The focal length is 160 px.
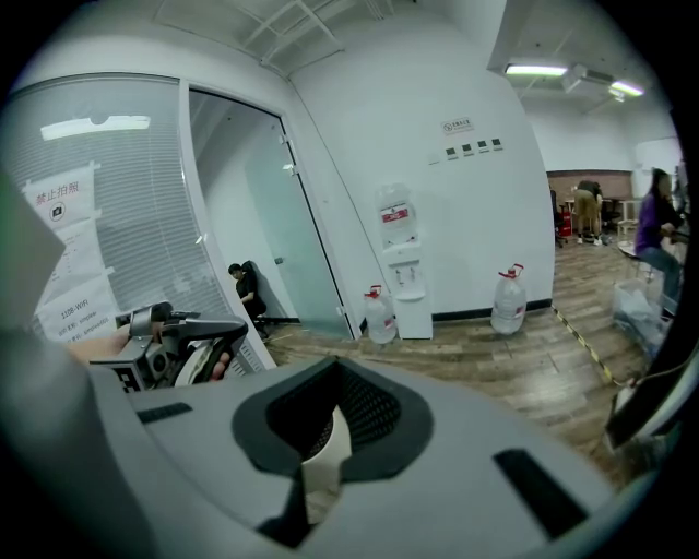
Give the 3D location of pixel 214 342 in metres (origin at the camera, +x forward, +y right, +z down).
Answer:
(0.169, -0.163, 0.081)

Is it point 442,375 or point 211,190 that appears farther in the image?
point 211,190

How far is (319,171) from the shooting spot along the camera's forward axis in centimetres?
138.9

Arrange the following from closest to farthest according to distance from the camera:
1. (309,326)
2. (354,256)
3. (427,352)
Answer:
(427,352), (354,256), (309,326)

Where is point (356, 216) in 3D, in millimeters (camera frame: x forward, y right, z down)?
(1427, 110, -553)

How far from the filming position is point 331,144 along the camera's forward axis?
126.0 centimetres

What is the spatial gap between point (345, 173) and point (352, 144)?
0.849 ft

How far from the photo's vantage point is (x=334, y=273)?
57.16 inches

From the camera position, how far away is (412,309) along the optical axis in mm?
1244

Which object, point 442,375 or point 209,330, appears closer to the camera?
point 209,330

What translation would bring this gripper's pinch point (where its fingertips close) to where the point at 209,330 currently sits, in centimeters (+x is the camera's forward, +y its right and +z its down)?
(5.1, -15.2, 0.8)

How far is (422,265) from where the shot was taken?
110.9 centimetres

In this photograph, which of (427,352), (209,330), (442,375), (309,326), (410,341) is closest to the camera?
(209,330)

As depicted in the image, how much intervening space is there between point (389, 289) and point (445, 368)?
832mm

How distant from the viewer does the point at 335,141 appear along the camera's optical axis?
1233 mm

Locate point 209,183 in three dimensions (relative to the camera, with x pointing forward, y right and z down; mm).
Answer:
(2126, -2316, -1618)

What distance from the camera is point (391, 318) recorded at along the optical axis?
1.365 metres

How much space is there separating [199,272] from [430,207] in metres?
1.510

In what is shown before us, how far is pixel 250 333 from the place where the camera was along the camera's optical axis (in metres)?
0.710

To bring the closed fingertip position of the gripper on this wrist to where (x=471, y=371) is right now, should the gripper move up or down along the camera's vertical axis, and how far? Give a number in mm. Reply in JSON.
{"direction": "down", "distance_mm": 565}

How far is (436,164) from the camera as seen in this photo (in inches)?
39.71

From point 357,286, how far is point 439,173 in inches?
49.13

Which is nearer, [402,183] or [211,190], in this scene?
[402,183]

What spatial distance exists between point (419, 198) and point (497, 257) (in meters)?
0.791

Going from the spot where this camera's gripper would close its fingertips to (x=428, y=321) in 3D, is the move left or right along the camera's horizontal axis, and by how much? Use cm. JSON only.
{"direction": "right", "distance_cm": 68.6}

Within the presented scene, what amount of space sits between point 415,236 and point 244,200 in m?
2.088

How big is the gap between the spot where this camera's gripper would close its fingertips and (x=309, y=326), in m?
2.055
